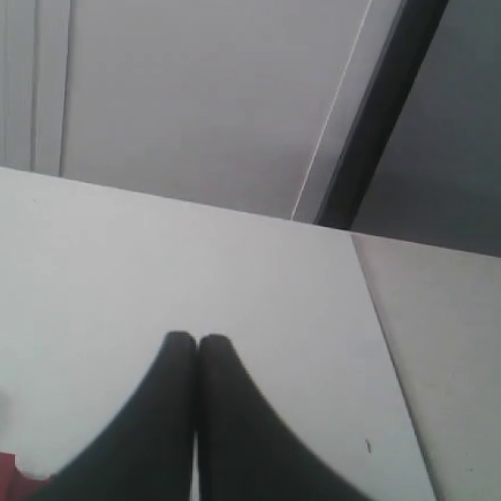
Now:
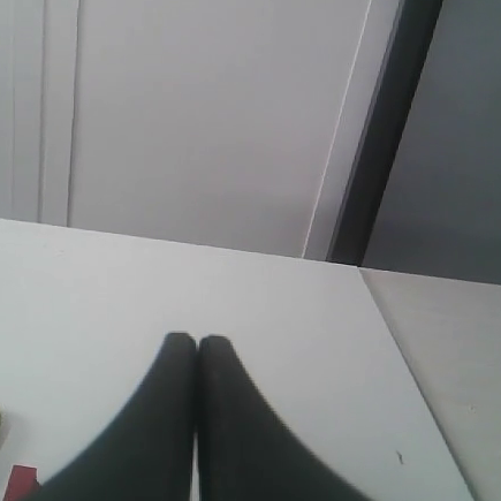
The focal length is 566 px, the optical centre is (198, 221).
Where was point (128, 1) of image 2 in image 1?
out of view
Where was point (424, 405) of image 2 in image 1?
[398, 391]
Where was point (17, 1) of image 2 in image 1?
out of view
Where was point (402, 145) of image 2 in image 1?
[408, 106]
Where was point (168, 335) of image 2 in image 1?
on the gripper
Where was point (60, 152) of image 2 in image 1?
[50, 94]
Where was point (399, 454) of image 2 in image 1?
[368, 443]
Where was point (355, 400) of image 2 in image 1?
[332, 383]
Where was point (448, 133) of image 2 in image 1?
[458, 96]
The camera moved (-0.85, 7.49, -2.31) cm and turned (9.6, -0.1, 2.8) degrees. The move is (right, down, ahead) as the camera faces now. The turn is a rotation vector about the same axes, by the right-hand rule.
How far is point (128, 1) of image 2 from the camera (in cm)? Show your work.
In image 1: out of view, so can't triangulate
Depth by eye ≈ 81.0 cm
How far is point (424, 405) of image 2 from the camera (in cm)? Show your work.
In image 1: (398, 391)
Lens distortion: small
Without the rotation = (398, 391) rotated by (-9.6, 0.1, -2.8) degrees = (424, 490)
Parallax in y = 490 - 405 = 85 px
Pixels from centre = 490 - 221 = 269 px
Depth = (focal length * move down - pixels from centre * move ahead) / parallax = (566 * 7.49 - 269 * (-2.31)) / 85 = (4239.34 - (-621.39)) / 85 = 4860.73 / 85 = 57.2 cm
